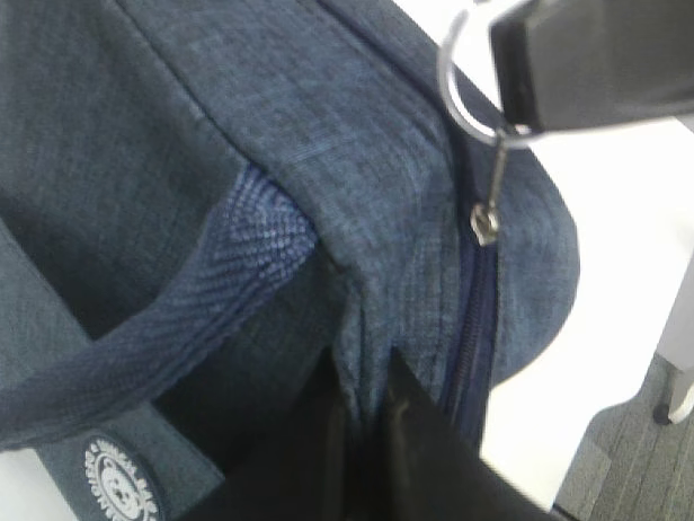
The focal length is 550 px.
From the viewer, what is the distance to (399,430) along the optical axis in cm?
8.6

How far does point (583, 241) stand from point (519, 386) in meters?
0.159

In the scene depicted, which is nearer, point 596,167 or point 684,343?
point 596,167

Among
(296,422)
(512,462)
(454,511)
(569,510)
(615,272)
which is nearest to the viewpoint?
(454,511)

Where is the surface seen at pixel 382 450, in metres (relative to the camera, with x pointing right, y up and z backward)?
(0.006, -0.030, -0.089)

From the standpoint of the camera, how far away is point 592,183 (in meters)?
0.501

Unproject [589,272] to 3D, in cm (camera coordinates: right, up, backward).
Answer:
(19.3, -0.9, -44.1)

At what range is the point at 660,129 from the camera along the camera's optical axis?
60.3 centimetres

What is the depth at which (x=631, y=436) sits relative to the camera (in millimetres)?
1326

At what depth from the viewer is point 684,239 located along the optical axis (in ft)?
1.701

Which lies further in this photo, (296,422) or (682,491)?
(682,491)

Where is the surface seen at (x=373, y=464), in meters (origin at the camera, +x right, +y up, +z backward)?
(0.004, -0.034, -0.094)

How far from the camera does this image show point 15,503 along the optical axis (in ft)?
0.760

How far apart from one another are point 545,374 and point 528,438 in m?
0.048

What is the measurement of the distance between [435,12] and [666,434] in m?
1.278

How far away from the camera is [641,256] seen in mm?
479

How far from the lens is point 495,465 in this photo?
32.9cm

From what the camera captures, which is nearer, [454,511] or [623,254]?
[454,511]

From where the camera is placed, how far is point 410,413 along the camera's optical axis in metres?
0.091

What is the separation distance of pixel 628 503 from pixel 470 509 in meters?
1.416

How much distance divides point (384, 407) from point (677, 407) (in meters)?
1.523

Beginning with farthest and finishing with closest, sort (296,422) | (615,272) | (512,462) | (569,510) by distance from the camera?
1. (569,510)
2. (615,272)
3. (512,462)
4. (296,422)

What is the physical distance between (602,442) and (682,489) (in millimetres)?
241
